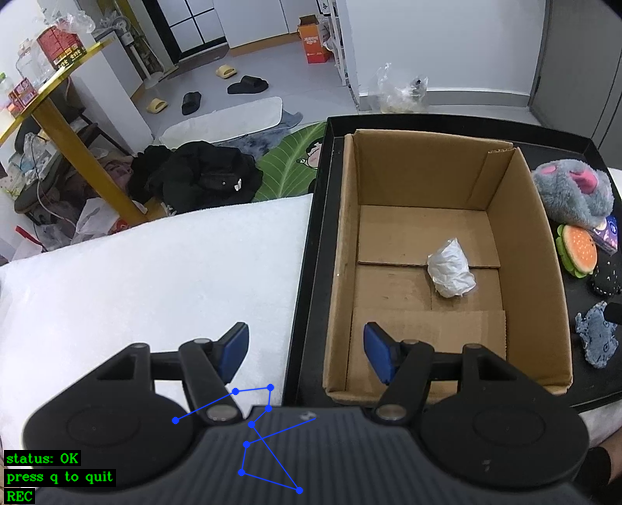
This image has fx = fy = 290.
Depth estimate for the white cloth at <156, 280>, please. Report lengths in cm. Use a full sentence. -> Relative to the camera, the white cloth at <156, 280> sits at a depth of 31.2 centimetres.
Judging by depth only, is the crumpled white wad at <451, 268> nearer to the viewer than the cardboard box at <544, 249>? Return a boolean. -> False
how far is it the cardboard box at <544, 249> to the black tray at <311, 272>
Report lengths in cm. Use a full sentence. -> The cardboard box at <544, 249> and the black tray at <311, 272> are 19.6 centimetres apart.
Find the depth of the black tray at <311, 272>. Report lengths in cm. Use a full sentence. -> The depth at the black tray at <311, 272> is 26.2 centimetres.
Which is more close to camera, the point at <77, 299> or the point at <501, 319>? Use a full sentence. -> Of the point at <77, 299> and the point at <501, 319>, the camera is closer to the point at <501, 319>.
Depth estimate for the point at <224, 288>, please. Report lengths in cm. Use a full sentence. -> The point at <224, 288> lies at roughly 28.8 centimetres from the camera.
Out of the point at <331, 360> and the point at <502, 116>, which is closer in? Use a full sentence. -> Depth-wise, of the point at <331, 360> and the point at <502, 116>, the nearer is the point at <331, 360>.
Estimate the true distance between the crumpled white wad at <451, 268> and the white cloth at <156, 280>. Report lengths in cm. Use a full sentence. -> As the crow flies, the crumpled white wad at <451, 268> to the white cloth at <156, 280> is 31.1 centimetres.
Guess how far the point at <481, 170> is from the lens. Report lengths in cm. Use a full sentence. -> Measured from the camera, the point at <481, 170> is 21.3 centimetres away.
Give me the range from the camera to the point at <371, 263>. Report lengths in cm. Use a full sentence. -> The point at <371, 263> sits 25.4 centimetres from the camera.
